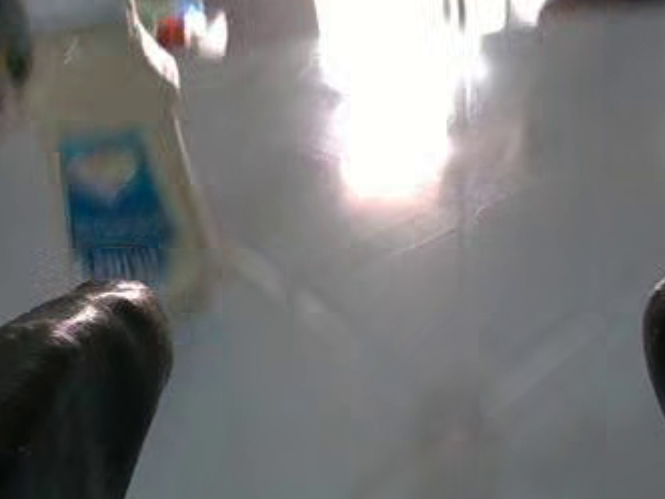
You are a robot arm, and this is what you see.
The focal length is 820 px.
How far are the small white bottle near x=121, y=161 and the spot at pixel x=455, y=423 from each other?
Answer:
15.0 cm
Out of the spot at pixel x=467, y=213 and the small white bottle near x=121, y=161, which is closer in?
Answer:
The small white bottle near x=121, y=161
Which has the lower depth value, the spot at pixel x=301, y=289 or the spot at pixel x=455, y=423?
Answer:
The spot at pixel x=455, y=423
